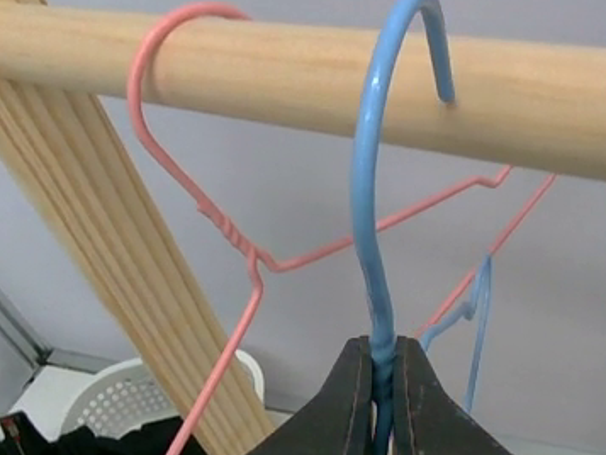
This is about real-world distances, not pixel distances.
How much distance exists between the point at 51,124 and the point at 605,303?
43.4 centimetres

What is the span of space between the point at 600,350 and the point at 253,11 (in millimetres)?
402

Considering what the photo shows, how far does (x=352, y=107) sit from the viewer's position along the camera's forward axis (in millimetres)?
161

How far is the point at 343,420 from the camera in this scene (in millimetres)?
95

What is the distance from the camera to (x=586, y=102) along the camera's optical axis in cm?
12.7

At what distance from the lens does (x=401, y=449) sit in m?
0.08

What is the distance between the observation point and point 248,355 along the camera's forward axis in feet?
2.53

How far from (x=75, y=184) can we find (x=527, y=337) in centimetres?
42.8

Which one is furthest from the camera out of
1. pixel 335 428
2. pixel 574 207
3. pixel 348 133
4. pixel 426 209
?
pixel 426 209

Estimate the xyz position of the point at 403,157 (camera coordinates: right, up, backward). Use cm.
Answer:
(7.9, 5.4, -51.6)

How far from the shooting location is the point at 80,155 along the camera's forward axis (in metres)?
0.30

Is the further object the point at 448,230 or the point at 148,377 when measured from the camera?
the point at 148,377

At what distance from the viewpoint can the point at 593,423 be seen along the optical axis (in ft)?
2.04

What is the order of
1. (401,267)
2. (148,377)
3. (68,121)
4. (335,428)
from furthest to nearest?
(148,377) > (401,267) > (68,121) > (335,428)

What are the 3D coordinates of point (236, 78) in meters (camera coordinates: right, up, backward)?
(-0.017, 0.038, -0.179)

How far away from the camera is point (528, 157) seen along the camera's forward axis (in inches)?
5.55

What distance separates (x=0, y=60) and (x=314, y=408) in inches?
8.25

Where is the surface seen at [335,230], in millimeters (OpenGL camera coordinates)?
(30, -3, -604)

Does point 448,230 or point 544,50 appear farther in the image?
point 448,230

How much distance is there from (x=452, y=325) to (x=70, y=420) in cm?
45.2

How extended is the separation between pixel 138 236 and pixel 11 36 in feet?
0.38

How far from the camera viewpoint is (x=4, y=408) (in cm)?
98.8

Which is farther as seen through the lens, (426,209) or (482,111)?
(426,209)
